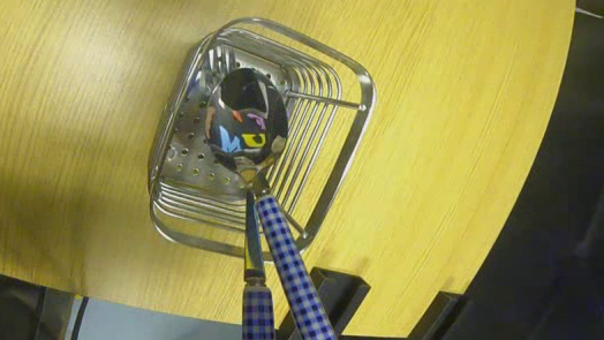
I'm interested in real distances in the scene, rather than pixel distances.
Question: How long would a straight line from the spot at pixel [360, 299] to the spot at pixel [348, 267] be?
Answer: About 4.1 cm.

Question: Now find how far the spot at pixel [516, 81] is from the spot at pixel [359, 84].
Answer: About 19.3 cm.

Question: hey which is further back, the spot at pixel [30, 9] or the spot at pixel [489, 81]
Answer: The spot at pixel [489, 81].

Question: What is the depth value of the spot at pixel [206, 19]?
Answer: About 21.6 cm.

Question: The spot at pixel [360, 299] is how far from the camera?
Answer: About 31.8 cm.

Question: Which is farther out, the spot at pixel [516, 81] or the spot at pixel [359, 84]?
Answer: The spot at pixel [516, 81].

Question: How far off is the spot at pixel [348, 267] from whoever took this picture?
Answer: About 30.8 cm.

